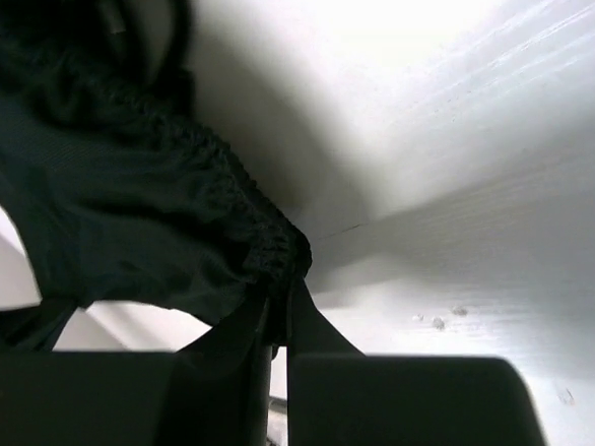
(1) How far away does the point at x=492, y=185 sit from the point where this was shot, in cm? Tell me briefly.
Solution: The camera sees the point at x=492, y=185 at a depth of 11.3 centimetres.
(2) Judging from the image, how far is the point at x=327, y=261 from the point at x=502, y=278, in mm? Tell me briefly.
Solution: The distance from the point at x=327, y=261 to the point at x=502, y=278 is 75 millimetres.
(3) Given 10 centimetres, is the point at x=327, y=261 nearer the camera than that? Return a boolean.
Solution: False
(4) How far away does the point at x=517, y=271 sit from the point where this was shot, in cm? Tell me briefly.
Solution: In camera coordinates, the point at x=517, y=271 has a depth of 12.7 centimetres.
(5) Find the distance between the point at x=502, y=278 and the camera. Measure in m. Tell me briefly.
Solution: Looking through the camera, the point at x=502, y=278 is about 0.132 metres away.
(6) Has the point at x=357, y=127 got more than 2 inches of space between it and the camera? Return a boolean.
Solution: True
